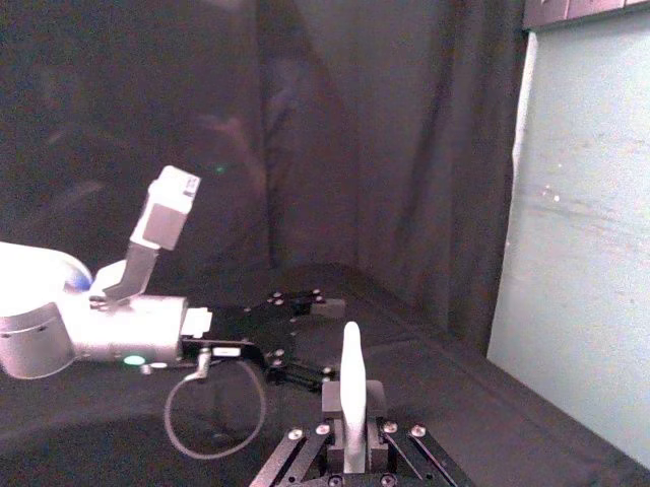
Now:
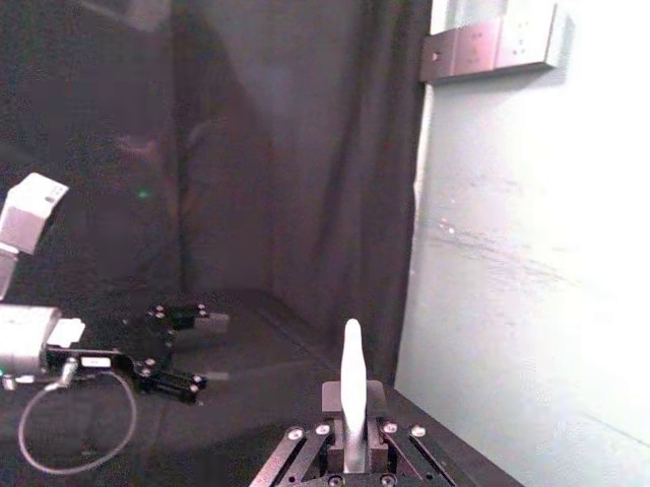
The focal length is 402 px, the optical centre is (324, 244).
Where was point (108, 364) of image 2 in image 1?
[237, 354]
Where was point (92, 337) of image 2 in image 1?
[221, 326]
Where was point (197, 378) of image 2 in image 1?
[326, 369]
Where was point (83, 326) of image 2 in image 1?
[211, 315]
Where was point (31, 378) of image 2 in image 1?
[165, 364]
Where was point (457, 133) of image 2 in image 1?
[566, 87]
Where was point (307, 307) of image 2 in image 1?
[394, 282]
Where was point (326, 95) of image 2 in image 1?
[414, 56]
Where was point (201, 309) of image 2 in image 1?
[317, 295]
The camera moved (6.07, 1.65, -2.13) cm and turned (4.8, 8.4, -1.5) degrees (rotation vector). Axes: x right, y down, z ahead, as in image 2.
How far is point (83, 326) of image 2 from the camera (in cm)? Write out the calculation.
Same point in image 1: (211, 315)
Lens distortion: small
Corrected for the turn = (211, 315) rotated by (-4.8, -8.4, 1.5) degrees = (139, 351)
Disparity in x = 139 - 83 = 56 px
Pixels from centre = 139 - 324 = -185 px
Depth = (focal length * move right - pixels from centre * move ahead) / disparity = (402 * 6.07 - (-185) * (-2.13)) / 56 = (2440.14 - 394.05) / 56 = 2046.09 / 56 = 36.5 cm
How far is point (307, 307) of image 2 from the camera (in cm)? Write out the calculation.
Same point in image 1: (394, 282)
Lens distortion: small
Corrected for the turn = (394, 282) rotated by (-4.8, -8.4, 1.5) degrees = (333, 317)
Disparity in x = 333 - 307 = 26 px
Pixels from centre = 333 - 324 = 9 px
Depth = (focal length * move right - pixels from centre * move ahead) / disparity = (402 * 6.07 - 9 * (-2.13)) / 26 = (2440.14 - (-19.17)) / 26 = 2459.31 / 26 = 94.6 cm
